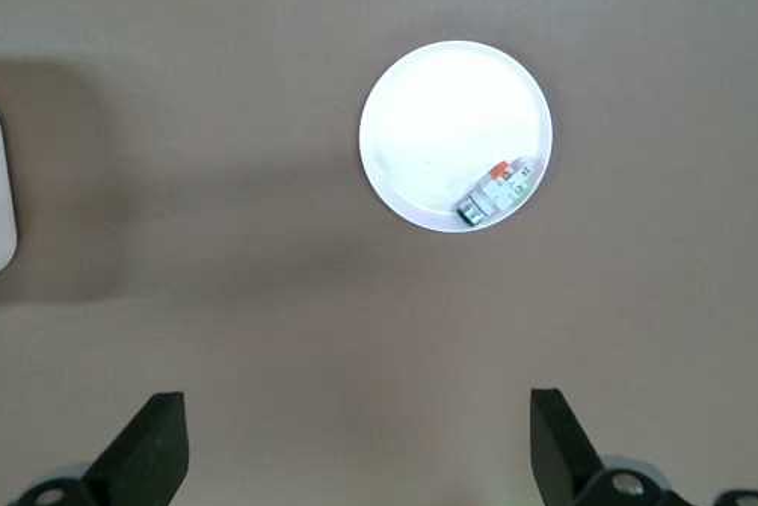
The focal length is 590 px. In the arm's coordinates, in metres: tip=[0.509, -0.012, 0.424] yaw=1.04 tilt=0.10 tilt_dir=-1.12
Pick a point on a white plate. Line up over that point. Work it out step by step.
White plate: pixel (456, 109)
Going straight down, the gripper lands at: (405, 163)
Offset right in the picture ≈ 0.049 m
Offset up in the picture ≈ 0.052 m
Picture right, in the arm's axes = (cos(yaw), sin(yaw)) = (cos(1.04), sin(1.04)) = (0.506, 0.862)
Picture up, in the arm's axes = (-sin(yaw), cos(yaw)) = (-0.862, 0.506)
Move = offset right × picture right + offset up × picture up = 0.049 × (0.506, 0.862) + 0.052 × (-0.862, 0.506) = (-0.020, 0.069) m
Target = tip + move = (0.509, -0.012) + (-0.020, 0.069) = (0.489, 0.057) m
Distance to move = √((-0.020)² + 0.069²) = 0.072 m
Lined up before moving (within 0.02 m)? 0.072 ≥ 0.02, so no
